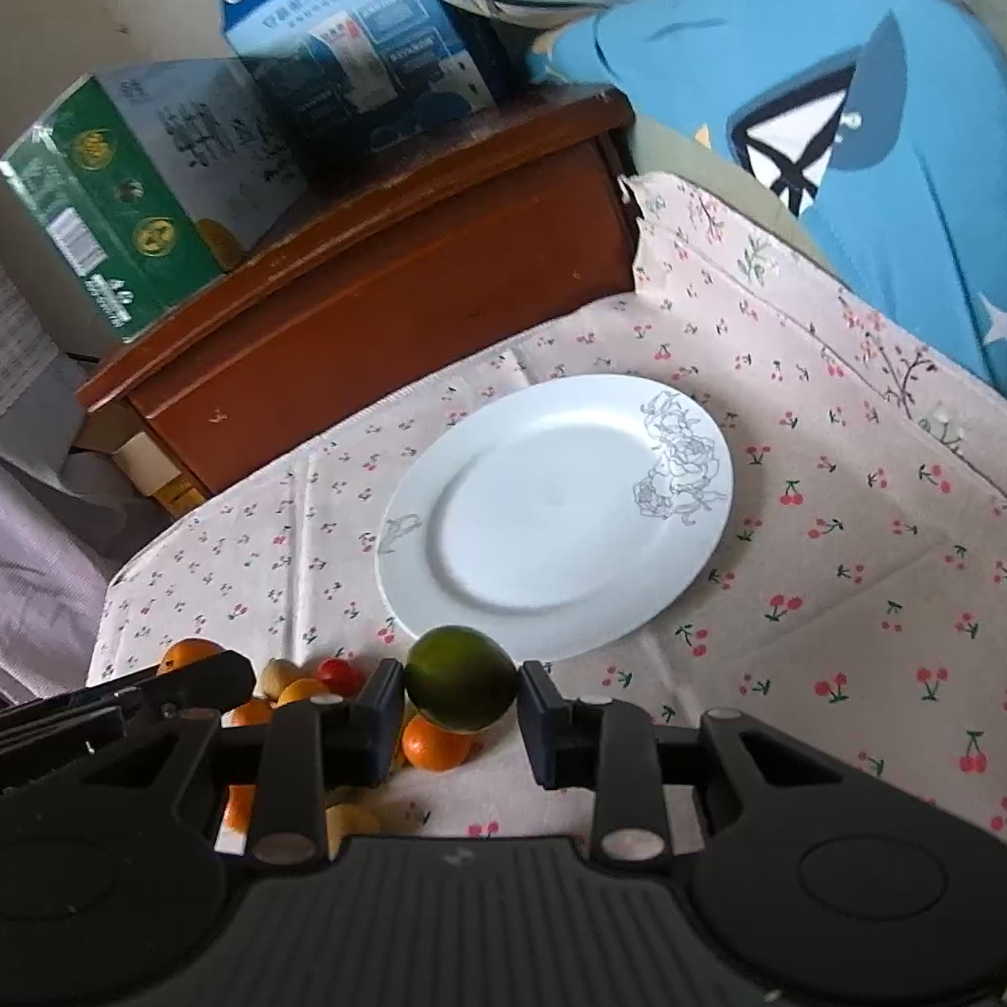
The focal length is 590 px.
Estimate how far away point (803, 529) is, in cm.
24.3
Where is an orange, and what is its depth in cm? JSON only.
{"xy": [432, 748], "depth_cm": 24.0}
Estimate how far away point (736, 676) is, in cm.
21.7
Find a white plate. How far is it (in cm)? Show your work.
Pixel: (565, 511)
Edges: (382, 592), (727, 449)
Size in pixels = sqrt((727 - 382)**2 + (592 - 449)**2) = 373 px
True size ~ 20.0 cm
Distance = focal length * true size / size in pixels = 590 * 20.0 / 373 = 31.6 cm
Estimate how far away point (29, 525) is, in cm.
55.0
